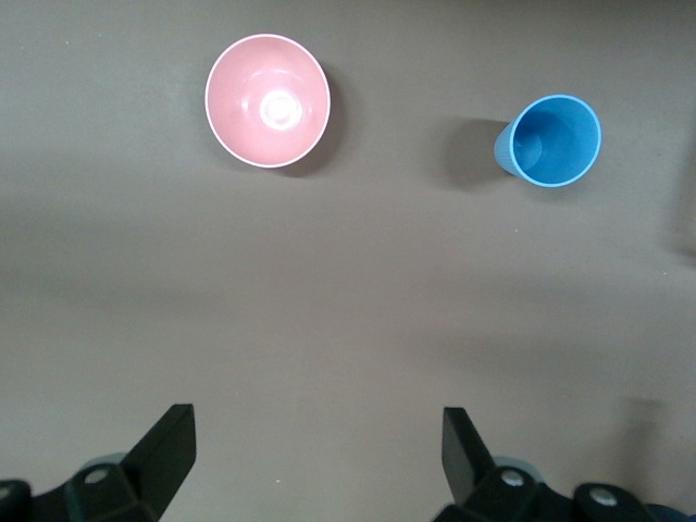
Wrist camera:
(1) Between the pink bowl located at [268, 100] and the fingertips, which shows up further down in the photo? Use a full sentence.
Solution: The fingertips are further down in the photo.
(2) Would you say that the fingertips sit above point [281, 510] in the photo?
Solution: Yes.
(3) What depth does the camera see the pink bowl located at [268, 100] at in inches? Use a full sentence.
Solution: The pink bowl sits 19.5 inches from the camera.
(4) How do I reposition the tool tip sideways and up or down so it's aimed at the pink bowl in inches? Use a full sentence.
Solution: The sideways and vertical offset from the gripper's axis to the pink bowl is 3.3 inches left and 8.3 inches up.
